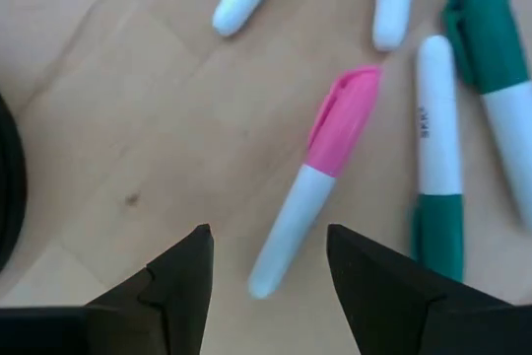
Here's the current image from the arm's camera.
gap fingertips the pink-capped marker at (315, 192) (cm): 2.2
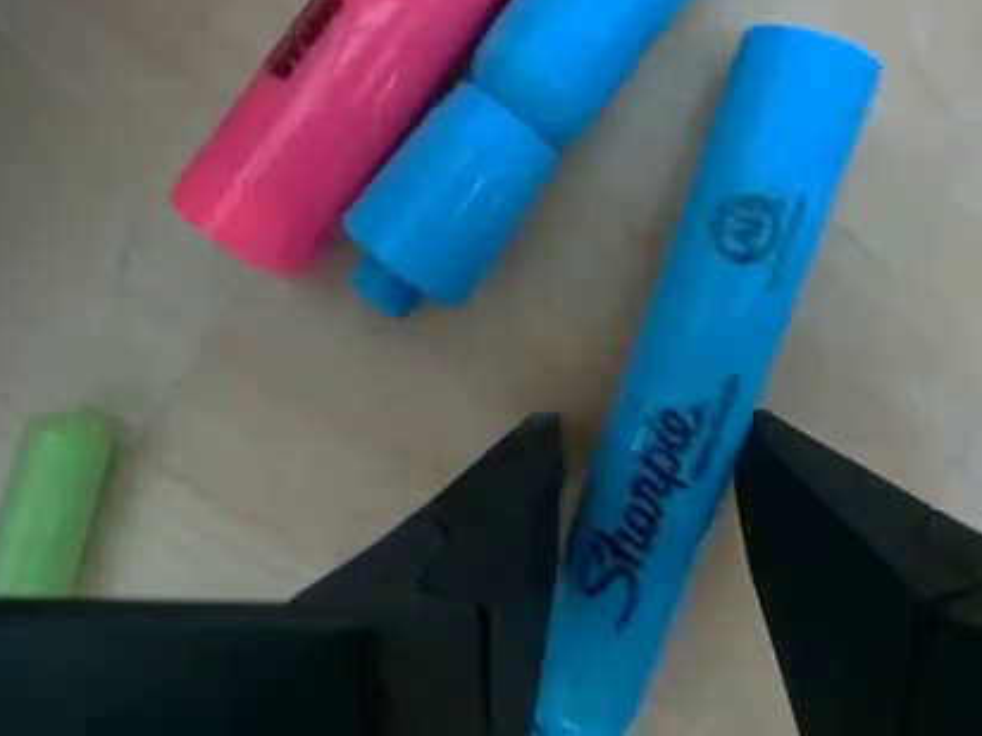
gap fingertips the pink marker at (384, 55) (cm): 6.1
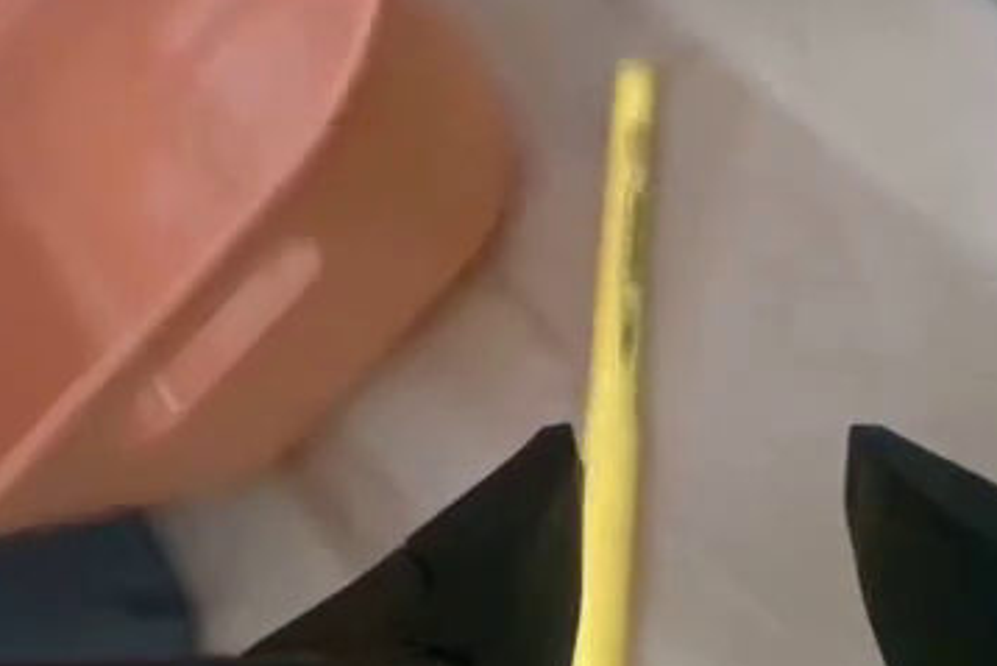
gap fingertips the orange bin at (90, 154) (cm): 22.3
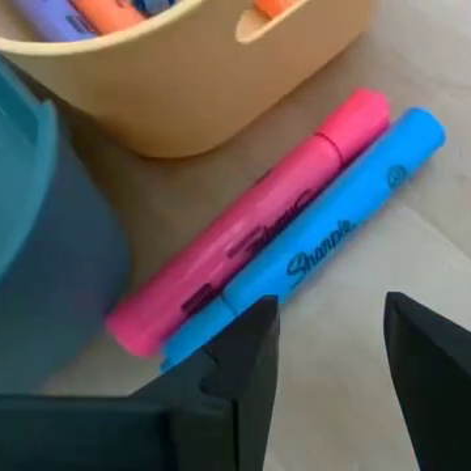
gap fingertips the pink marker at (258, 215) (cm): 4.9
